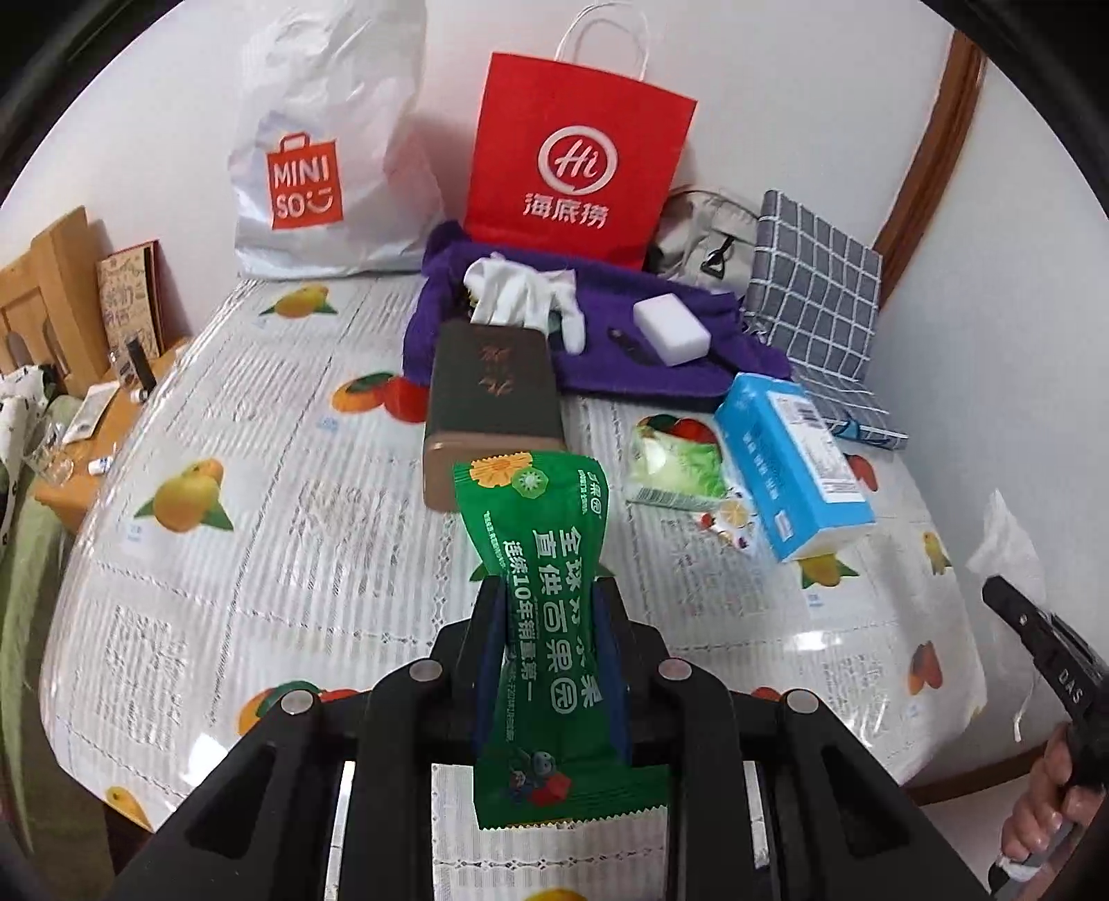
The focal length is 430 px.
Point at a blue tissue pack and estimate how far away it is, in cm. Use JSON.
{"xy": [791, 465], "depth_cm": 28.4}
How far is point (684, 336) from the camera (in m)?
0.394
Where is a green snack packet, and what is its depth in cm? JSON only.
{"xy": [548, 590], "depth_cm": 11.9}
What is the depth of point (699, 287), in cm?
48.9
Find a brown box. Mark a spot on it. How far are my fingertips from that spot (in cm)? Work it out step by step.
Where the fingertips would meet: at (547, 592), depth ≈ 13.1 cm
Brown box: at (493, 409), depth ≈ 23.7 cm
Ahead = object depth − fingertip depth = 23.7 − 13.1 = 10.6 cm
Right of the fingertips ≈ -3.1 cm
Down from the fingertips ≈ -7.5 cm
Distance = √(ahead² + right² + down²) = √(10.6² + (-3.1)² + (-7.5)²) = 13.3 cm
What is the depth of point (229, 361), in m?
0.296
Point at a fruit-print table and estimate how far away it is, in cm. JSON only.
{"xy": [278, 500], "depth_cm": 23.7}
